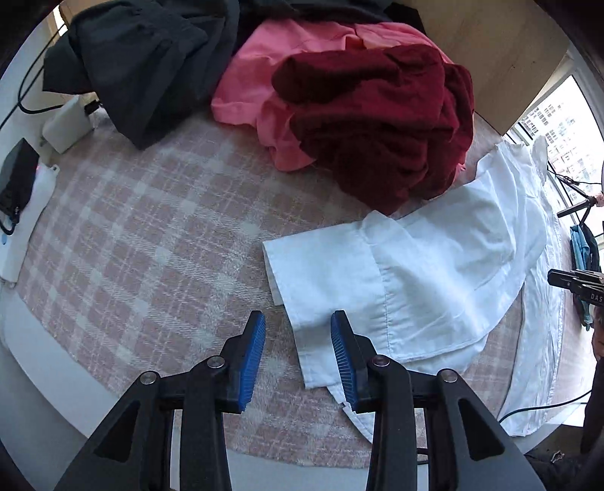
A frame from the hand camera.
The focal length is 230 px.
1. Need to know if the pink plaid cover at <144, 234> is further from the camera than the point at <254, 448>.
yes
